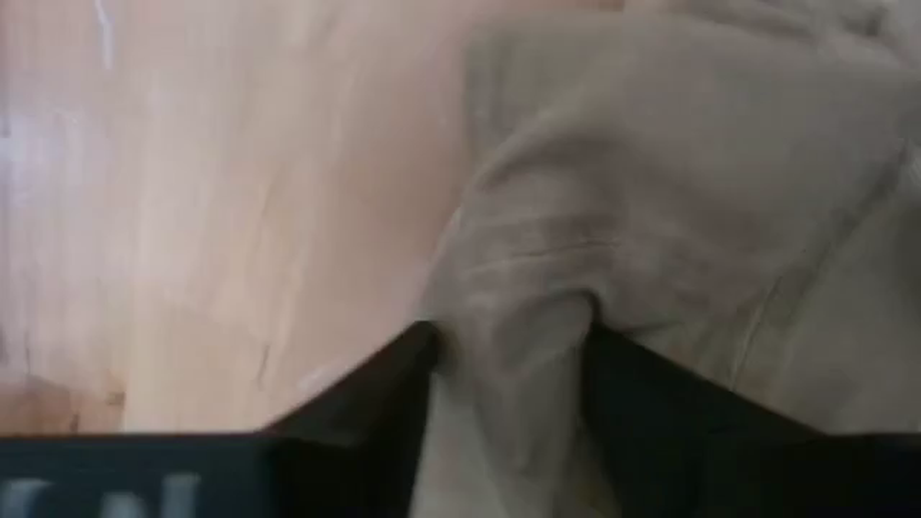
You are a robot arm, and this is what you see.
Measure how far the tan hat at (691,189) is from the gripper's fingertips.
a: 7.1 in b: 2.0 in c: 3.8 in
b
